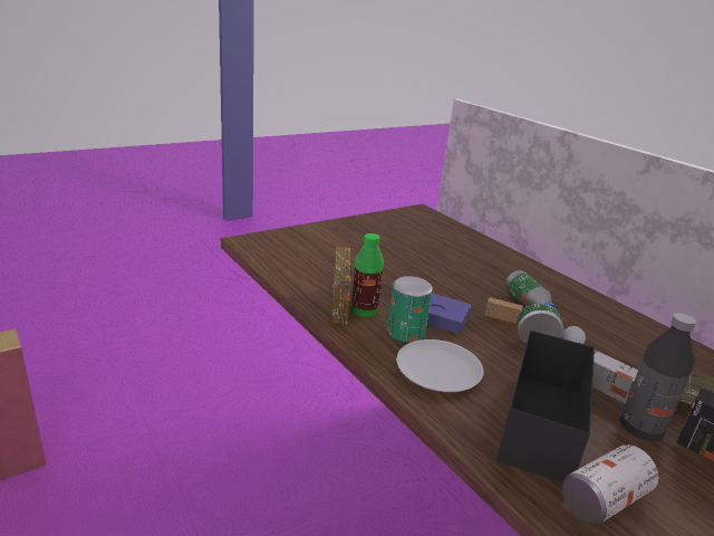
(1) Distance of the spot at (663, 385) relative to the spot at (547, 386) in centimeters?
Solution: 19.5
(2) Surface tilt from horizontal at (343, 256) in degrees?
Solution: 0
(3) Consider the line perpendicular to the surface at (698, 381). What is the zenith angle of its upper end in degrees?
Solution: 0
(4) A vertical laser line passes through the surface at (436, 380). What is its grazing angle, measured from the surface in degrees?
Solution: 89
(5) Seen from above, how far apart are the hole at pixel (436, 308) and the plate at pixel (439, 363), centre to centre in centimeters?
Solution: 17.1
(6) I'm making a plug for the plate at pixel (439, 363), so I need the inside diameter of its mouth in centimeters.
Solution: 14.5
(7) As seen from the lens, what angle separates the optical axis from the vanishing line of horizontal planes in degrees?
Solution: 26
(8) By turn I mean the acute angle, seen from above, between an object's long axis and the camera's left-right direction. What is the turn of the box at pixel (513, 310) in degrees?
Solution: 22
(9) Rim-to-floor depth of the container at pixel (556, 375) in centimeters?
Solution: 9.5
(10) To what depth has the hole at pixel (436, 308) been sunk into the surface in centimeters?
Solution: 0.3
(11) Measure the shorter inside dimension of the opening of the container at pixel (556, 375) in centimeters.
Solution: 10.3
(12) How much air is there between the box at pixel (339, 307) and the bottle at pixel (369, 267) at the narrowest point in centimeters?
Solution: 0.8
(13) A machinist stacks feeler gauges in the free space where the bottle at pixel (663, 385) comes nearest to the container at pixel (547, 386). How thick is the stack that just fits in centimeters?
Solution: 6.5
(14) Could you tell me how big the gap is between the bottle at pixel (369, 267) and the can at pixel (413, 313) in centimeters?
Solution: 4.9
